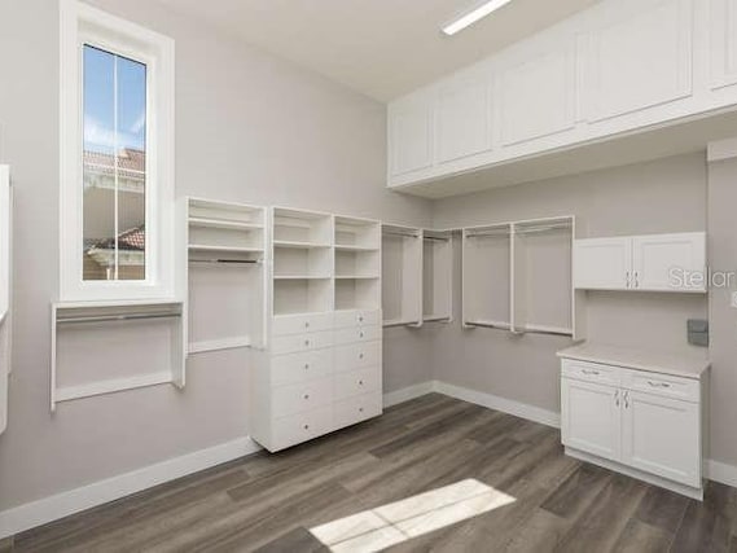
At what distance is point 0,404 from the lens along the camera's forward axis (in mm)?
1816

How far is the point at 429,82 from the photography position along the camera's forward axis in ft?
12.2

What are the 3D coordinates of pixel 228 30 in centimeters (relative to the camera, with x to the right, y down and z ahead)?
(-105, -184, 294)

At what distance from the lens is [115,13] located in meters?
2.51

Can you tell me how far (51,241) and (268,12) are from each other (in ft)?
6.73

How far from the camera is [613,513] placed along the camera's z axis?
2.34 m

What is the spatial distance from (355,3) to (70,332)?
2780 mm

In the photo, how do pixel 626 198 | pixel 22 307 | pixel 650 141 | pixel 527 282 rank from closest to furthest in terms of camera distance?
1. pixel 22 307
2. pixel 650 141
3. pixel 626 198
4. pixel 527 282

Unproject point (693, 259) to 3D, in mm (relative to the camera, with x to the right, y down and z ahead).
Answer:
(2203, -113, 2631)

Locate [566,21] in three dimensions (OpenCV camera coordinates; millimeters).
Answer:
(1405, -1806, 2760)

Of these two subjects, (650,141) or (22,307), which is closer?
(22,307)

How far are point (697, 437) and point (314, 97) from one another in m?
3.81

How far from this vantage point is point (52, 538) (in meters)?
2.15

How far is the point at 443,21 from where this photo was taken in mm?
2813

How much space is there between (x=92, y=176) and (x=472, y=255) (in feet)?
11.4

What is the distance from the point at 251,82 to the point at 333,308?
1.94 m

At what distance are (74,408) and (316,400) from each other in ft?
5.19

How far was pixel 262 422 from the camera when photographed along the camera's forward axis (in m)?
2.99

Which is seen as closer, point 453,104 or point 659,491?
point 659,491

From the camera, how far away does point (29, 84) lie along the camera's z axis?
7.32ft

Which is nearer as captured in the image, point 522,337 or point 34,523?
point 34,523

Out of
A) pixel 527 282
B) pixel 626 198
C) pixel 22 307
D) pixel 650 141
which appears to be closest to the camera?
pixel 22 307

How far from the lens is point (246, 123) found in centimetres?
311
